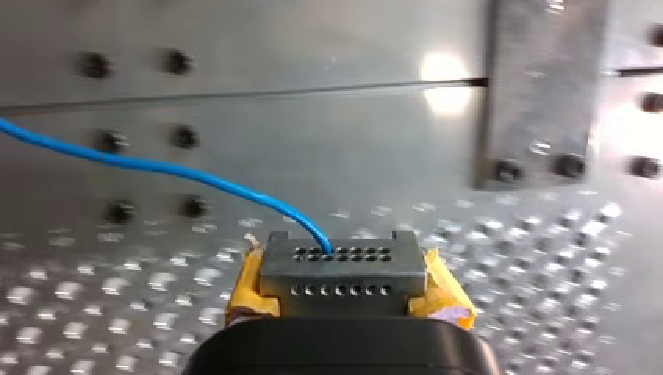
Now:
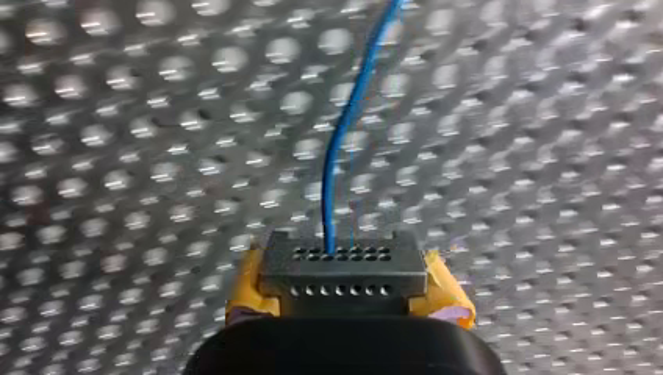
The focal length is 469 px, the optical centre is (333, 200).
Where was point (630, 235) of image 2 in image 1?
out of view
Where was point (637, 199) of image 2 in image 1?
out of view
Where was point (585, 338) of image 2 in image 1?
out of view
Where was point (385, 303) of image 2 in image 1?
moved
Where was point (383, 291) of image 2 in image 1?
moved
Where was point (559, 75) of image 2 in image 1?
out of view
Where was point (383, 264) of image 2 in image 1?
moved
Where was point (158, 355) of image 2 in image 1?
out of view
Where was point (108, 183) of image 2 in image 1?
out of view
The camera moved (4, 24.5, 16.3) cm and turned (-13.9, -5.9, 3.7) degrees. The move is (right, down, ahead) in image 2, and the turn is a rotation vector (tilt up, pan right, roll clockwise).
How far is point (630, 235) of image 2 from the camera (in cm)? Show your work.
Match in image 1: out of view, so can't triangulate
Estimated depth ≈ 22.4 cm
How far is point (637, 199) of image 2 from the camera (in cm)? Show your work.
Match in image 1: out of view, so can't triangulate
Estimated depth ≈ 21.4 cm
